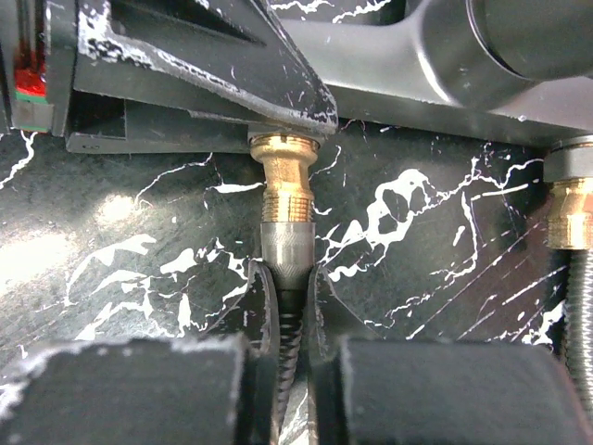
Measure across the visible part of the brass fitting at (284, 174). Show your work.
True span ≈ 3.1 cm
Opposite edges: (284, 134), (284, 222)
Apparent span = 222 - 134 = 88 px
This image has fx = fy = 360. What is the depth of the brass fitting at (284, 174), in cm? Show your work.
Depth = focal length · true span / apparent span = 360 · 3.1 / 88 = 12.7 cm
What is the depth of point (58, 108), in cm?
9.0
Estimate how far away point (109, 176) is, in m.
0.144
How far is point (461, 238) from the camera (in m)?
0.176
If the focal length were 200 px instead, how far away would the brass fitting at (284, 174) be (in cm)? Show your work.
Depth = focal length · true span / apparent span = 200 · 3.1 / 88 = 7.0 cm
